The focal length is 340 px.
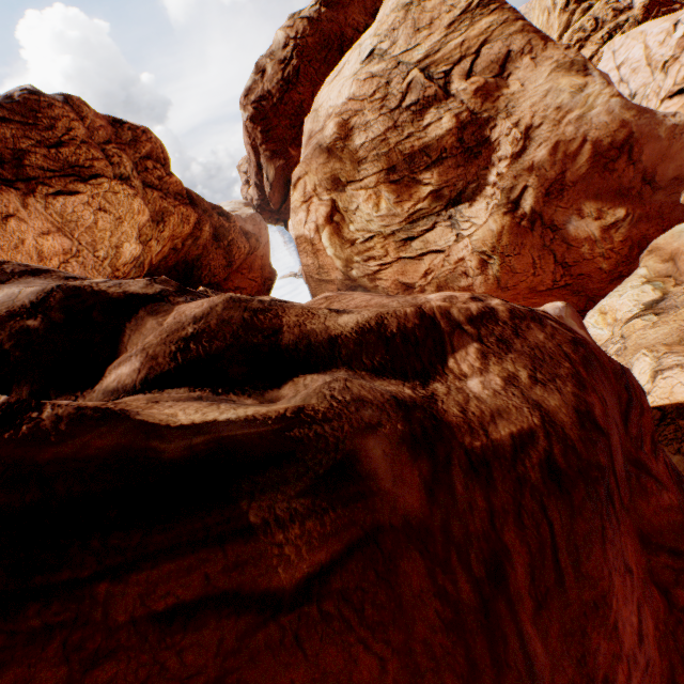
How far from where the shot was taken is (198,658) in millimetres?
2129

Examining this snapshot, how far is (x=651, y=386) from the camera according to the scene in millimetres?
11734

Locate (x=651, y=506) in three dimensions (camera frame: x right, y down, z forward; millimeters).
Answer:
(5418, 2873, 5988)

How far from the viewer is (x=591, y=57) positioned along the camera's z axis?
50656 mm

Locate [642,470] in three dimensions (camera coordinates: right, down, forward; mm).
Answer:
(5471, 2342, 6219)

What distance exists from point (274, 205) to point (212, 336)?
154 ft

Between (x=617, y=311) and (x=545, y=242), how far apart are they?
692cm

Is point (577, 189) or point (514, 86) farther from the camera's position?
point (514, 86)

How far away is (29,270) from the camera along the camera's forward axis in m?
7.03

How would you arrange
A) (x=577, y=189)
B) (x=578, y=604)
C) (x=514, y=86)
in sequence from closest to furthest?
1. (x=578, y=604)
2. (x=577, y=189)
3. (x=514, y=86)

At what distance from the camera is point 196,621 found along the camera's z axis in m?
2.23

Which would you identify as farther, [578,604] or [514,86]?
[514,86]

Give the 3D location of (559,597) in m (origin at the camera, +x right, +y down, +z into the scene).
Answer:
(2.66, 3.13, 4.18)

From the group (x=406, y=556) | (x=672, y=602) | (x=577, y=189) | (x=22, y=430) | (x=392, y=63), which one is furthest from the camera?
(x=392, y=63)

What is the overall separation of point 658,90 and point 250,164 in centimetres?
4944

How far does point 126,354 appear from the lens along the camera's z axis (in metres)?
5.52

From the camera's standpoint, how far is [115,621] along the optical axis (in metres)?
2.09

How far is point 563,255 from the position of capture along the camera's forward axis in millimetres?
21594

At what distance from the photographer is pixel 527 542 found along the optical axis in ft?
13.4

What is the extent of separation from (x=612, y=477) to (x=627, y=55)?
67.9 m

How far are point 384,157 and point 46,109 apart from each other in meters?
22.3

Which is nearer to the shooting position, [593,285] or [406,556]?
[406,556]

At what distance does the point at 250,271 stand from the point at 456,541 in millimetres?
44370
